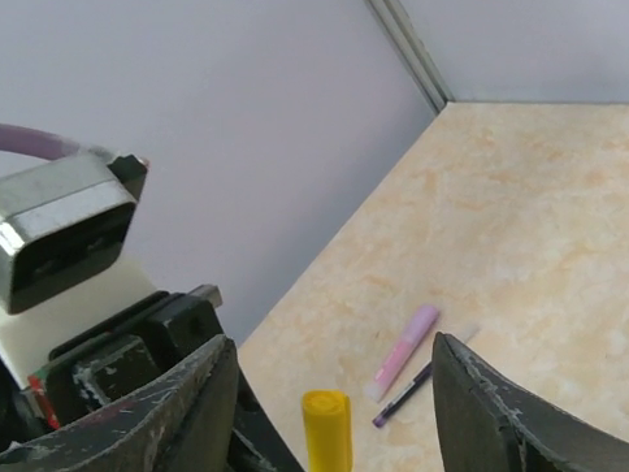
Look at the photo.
what is distance between the pale pink pen at 403,350 and the thin dark pen at 403,393
Answer in cm.
About 4.8 centimeters

Is pixel 55,455 nearer than 4 centimeters to the camera or not? (yes/no)
No

Between pixel 510,109 and the thin dark pen at 403,393, which is nearer the lens?
The thin dark pen at 403,393

State how much farther from the camera pixel 163,33 is than pixel 189,463. Answer in cm.
About 62.2 centimeters

